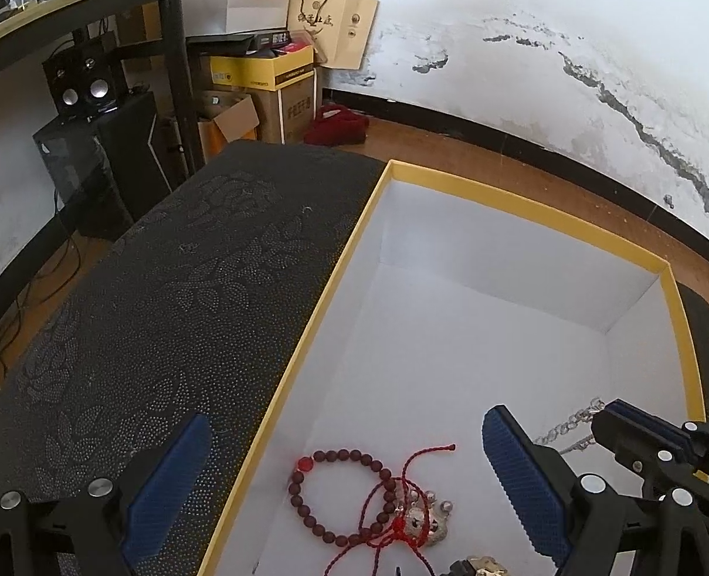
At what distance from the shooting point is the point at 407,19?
3.703 ft

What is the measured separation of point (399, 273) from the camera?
31.4cm

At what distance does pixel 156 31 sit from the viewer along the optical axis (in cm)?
79.4

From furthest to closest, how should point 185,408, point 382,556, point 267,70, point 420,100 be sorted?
point 420,100 > point 267,70 > point 185,408 > point 382,556

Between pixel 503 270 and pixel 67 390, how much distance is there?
37.7cm

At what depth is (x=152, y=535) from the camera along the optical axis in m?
0.061

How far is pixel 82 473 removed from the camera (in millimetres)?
181

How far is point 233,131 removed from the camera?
95.7cm

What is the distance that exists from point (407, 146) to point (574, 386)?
1290mm

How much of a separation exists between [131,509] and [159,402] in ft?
0.650

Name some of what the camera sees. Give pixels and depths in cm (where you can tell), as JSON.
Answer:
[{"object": "tangled red cord bracelet", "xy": [389, 524]}, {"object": "dark patterned table", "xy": [177, 307], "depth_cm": 28.1}]

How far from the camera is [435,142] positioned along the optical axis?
1404mm

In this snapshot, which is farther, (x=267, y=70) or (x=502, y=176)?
(x=502, y=176)

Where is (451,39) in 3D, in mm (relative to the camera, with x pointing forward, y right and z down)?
(1133, 388, -987)

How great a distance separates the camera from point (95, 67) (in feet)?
1.822

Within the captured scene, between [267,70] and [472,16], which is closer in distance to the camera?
[267,70]

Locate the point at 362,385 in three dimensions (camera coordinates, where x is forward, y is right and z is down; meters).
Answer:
(0.247, 0.006, 0.068)

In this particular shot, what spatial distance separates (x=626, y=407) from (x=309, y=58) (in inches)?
50.85
